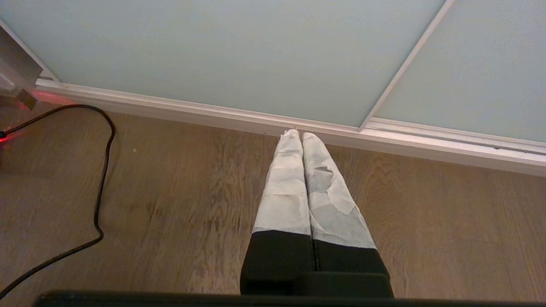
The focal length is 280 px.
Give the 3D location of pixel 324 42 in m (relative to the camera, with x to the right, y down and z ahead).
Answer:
(0.096, -0.215, 0.524)

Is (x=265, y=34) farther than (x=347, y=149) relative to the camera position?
No

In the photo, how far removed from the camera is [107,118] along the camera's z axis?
2.591ft

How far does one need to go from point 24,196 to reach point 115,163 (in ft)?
0.719

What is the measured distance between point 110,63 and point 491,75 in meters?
0.839

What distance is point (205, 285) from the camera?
0.630 meters

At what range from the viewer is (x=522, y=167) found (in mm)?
840

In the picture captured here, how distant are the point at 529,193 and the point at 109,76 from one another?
1247mm

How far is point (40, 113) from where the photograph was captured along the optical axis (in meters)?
0.780

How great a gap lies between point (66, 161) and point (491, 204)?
3.948ft

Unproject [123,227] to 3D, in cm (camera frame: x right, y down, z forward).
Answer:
(-37.2, 17.7, 67.1)

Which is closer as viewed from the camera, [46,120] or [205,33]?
[205,33]

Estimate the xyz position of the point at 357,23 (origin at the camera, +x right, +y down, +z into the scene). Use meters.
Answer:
(0.146, -0.230, 0.479)

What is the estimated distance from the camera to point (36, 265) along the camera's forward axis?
62.1 cm

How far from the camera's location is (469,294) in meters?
0.672

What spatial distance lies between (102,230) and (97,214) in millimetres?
46

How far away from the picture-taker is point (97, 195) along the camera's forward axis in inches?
27.45

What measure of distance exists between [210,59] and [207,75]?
0.177 ft

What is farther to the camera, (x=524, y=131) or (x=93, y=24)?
(x=524, y=131)

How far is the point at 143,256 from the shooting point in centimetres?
64.7

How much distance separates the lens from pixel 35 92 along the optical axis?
764 millimetres
